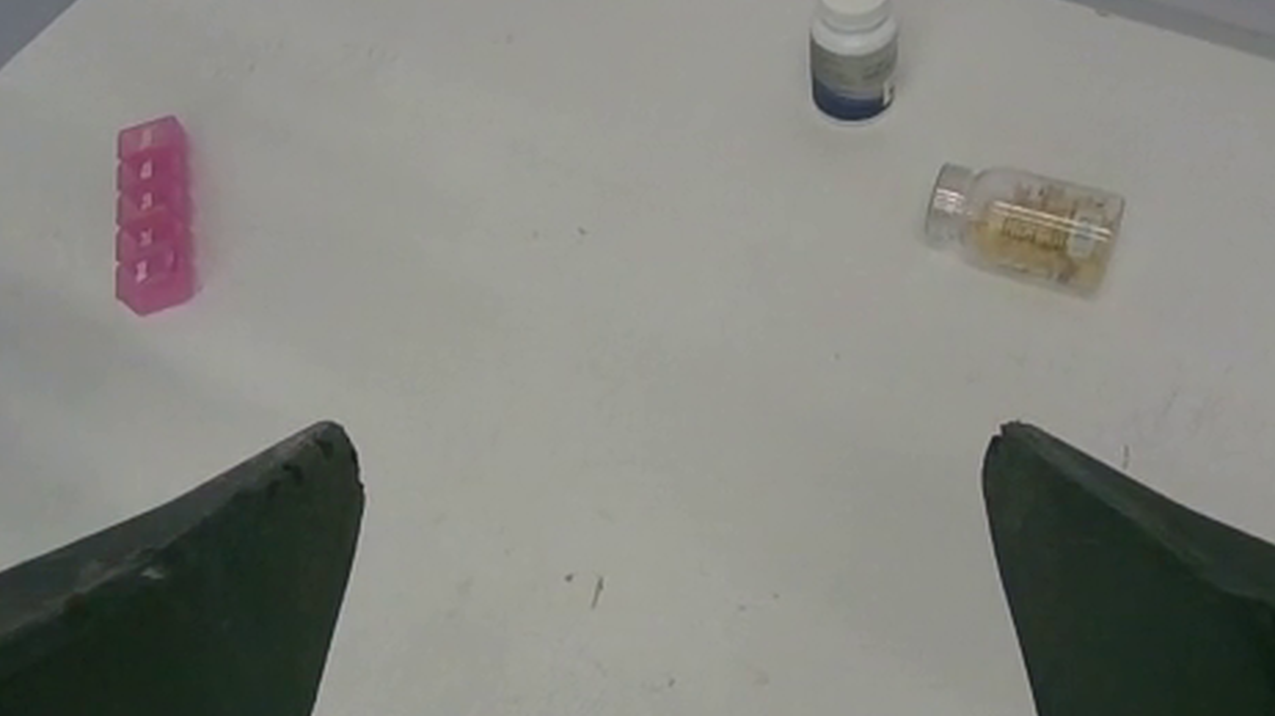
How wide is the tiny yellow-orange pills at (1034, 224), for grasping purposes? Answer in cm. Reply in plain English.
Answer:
The span of the tiny yellow-orange pills at (1034, 224) from edge to edge is 5.2 centimeters.
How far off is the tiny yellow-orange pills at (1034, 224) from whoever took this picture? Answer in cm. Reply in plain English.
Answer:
Measured from the camera, the tiny yellow-orange pills at (1034, 224) is 55.3 centimeters away.
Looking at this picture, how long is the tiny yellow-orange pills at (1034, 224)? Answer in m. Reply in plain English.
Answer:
Physically, the tiny yellow-orange pills at (1034, 224) is about 0.097 meters in length.
